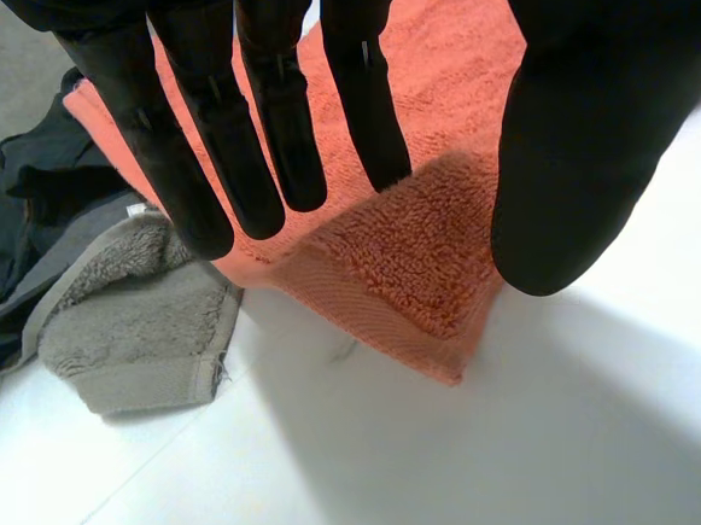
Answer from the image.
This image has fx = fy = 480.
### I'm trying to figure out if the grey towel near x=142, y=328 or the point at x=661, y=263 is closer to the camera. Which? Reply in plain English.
Comparing the grey towel near x=142, y=328 with the point at x=661, y=263, the nearer to the camera is the point at x=661, y=263.

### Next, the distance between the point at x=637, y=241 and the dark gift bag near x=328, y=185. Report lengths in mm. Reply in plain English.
I can't see the dark gift bag here.

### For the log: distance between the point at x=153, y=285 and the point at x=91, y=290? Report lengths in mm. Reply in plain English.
Going straight from the point at x=153, y=285 to the point at x=91, y=290 covers 34 millimeters.

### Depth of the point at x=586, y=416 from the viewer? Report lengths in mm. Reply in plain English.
The point at x=586, y=416 is at a depth of 130 millimeters.

